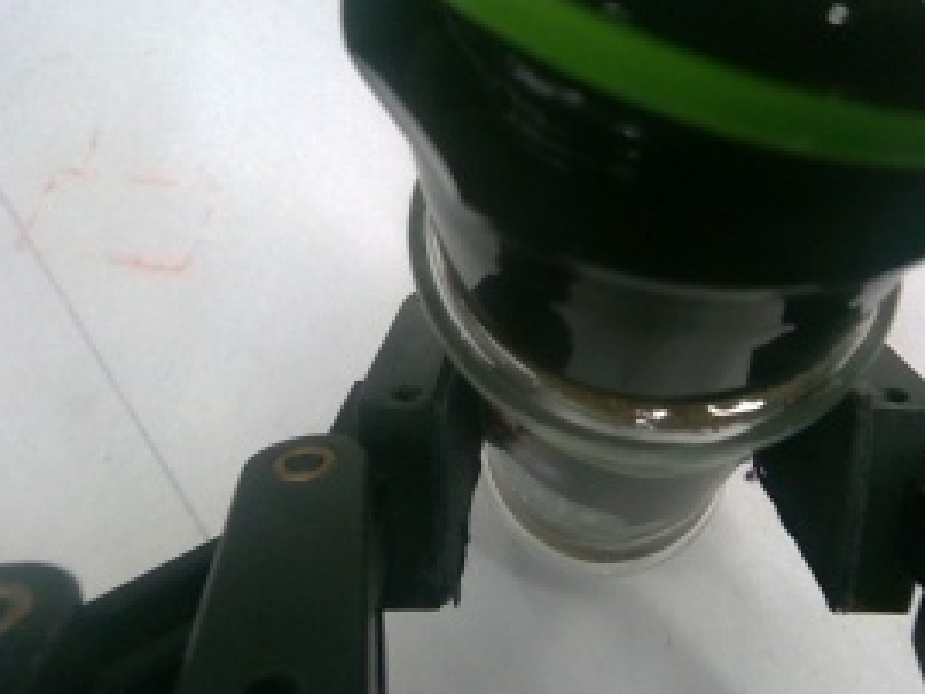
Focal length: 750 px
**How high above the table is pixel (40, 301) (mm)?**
0 millimetres

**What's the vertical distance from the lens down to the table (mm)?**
145 millimetres

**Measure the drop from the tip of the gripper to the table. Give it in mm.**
42 millimetres

